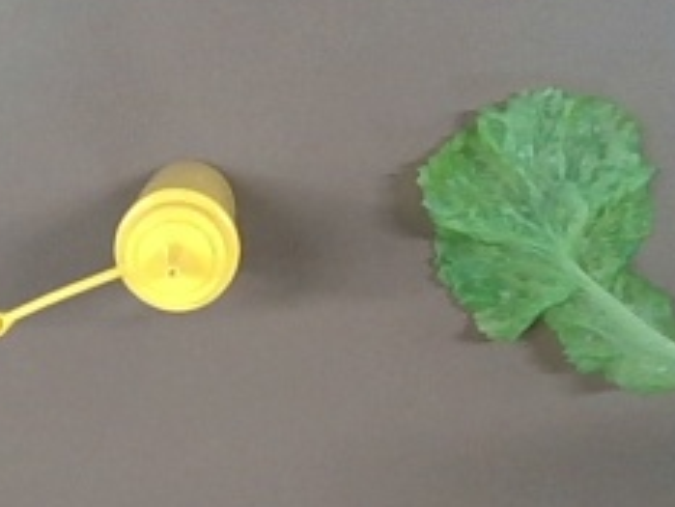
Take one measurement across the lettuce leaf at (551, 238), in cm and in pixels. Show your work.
Physical span: about 14.0 cm
Endpoints: (504, 103), (598, 371)
Span in the image = sqrt((598 - 504)^2 + (371 - 103)^2) = 284 px
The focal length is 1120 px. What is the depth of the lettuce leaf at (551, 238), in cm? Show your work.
Depth = focal length * physical span / span in the image = 1120 * 14.0 / 284 = 55.2 cm
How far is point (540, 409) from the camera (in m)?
0.579
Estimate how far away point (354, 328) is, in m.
0.575
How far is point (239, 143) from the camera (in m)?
0.560
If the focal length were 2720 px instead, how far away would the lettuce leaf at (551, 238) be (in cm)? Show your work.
Depth = focal length * physical span / span in the image = 2720 * 14.0 / 284 = 134.1 cm
